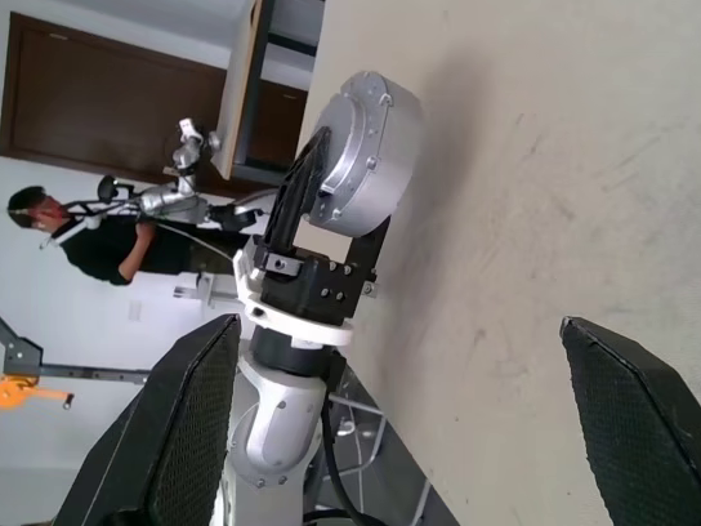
closer to viewer the spot at pixel (452, 188) vs the spot at pixel (378, 326): The spot at pixel (452, 188).
dist the spot at pixel (452, 188) to the spot at pixel (639, 219): 127 mm.
depth reading for the spot at pixel (604, 362): 87 mm.
distance camera to the spot at pixel (523, 392): 225 mm.
estimated 3D distance, the spot at pixel (523, 392) to the spot at pixel (666, 478): 162 mm.
